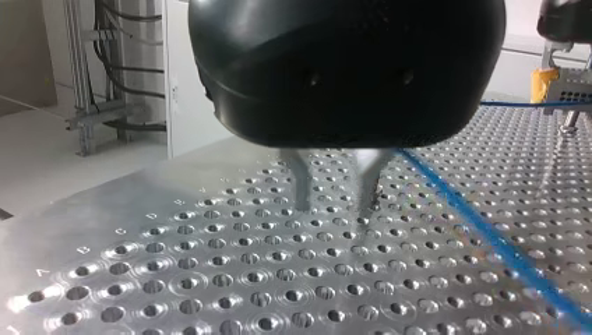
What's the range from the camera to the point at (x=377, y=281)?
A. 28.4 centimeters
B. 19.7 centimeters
B
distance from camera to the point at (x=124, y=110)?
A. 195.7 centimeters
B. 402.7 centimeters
A
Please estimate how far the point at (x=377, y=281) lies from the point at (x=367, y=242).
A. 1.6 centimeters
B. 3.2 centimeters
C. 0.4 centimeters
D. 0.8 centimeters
B
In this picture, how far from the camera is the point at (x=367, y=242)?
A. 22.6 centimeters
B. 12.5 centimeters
A
